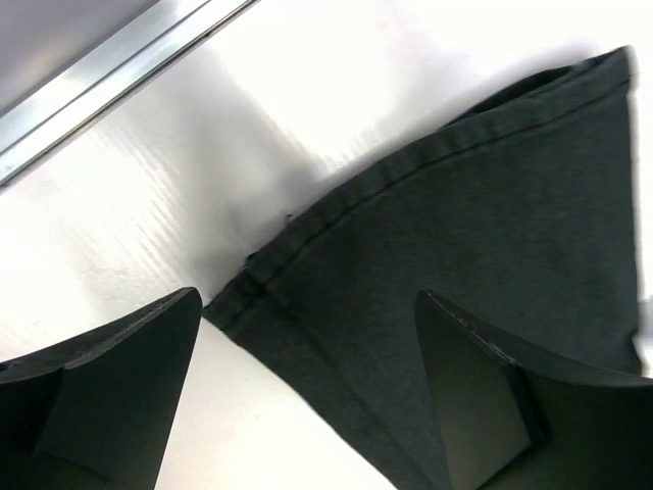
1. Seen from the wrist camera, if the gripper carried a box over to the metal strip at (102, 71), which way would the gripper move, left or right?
left
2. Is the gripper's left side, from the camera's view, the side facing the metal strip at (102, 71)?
yes
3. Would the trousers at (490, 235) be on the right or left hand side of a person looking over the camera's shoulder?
right
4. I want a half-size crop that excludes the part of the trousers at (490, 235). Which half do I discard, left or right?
right
